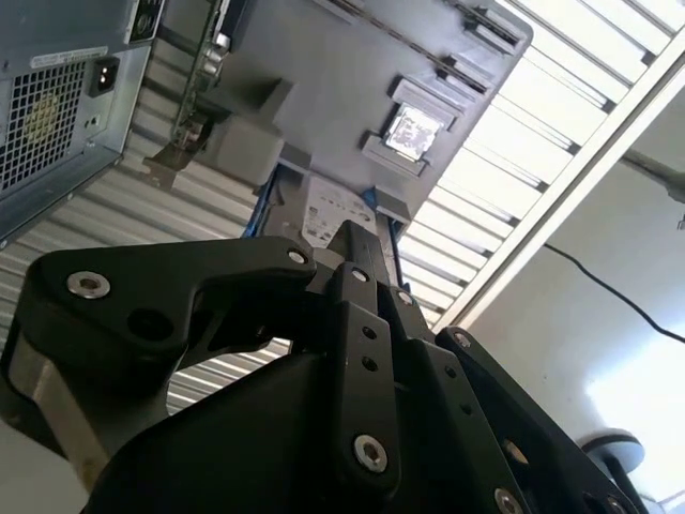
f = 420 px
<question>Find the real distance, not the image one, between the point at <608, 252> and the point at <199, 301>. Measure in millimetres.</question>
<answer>1261 mm</answer>
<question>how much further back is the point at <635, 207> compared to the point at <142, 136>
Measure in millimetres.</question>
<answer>674 mm</answer>
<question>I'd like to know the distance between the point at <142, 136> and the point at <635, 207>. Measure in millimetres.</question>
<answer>1110 mm</answer>
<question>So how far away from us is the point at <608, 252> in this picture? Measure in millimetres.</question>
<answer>1111 mm</answer>
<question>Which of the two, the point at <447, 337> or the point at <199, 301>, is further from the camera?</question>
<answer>the point at <447, 337></answer>
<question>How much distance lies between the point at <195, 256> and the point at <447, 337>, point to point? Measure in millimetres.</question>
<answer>68 mm</answer>
